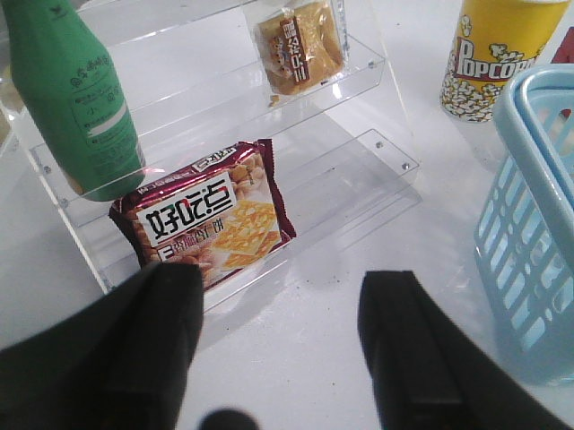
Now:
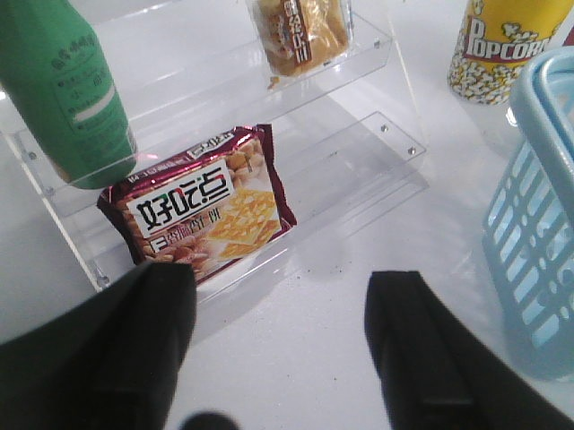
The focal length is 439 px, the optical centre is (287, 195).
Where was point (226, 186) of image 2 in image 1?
[229, 198]
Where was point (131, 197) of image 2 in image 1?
[140, 207]
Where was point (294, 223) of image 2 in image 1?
[294, 235]
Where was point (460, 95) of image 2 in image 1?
[452, 113]
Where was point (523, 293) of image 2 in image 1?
[512, 299]
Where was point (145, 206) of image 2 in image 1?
[154, 216]
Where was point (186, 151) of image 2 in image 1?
[191, 165]
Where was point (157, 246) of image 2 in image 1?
[164, 255]
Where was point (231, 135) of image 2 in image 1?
[234, 150]
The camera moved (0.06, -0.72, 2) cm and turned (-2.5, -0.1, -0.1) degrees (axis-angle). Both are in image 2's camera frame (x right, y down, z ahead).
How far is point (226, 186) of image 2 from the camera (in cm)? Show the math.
Same point in image 1: (229, 198)
Lens distortion: small
Corrected for the turn = (229, 198) rotated by (2.5, 0.1, 0.1) degrees = (230, 179)
Parallax in y = 179 - 186 = -7 px, too small to triangulate
Depth by eye ~ 35.5 cm
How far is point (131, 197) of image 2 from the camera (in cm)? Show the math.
Same point in image 1: (140, 207)
Lens distortion: small
Corrected for the turn = (140, 207) rotated by (2.5, 0.1, 0.1) degrees = (141, 188)
Parallax in x = 141 - 131 = 10 px
Pixels from centre = 141 - 287 = -146 px
Depth = (focal length * move right - pixels from centre * move ahead) / parallax = (439 * 0.06 - (-146) * 2) / 10 = (26.34 - (-292)) / 10 = 318.34 / 10 = 31.8 cm
